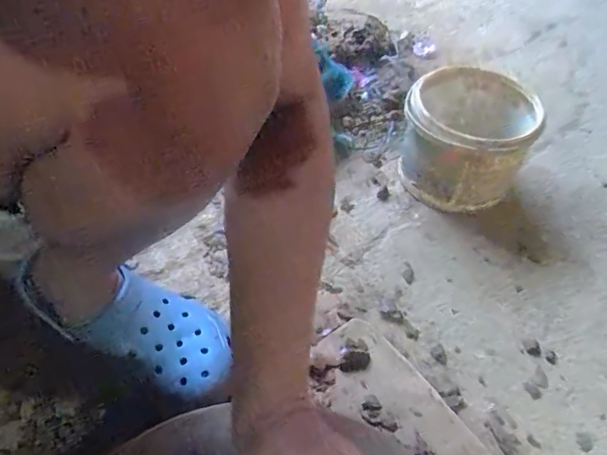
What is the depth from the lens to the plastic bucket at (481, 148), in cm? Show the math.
Edges: (404, 129), (544, 129)
True size across the line of sight ≈ 21.2 cm
Size in pixels = 544 - 404 = 140 px
Focal length ≈ 470 px
Depth = focal length × true size / size in pixels = 470 × 21.2 / 140 = 71.2 cm
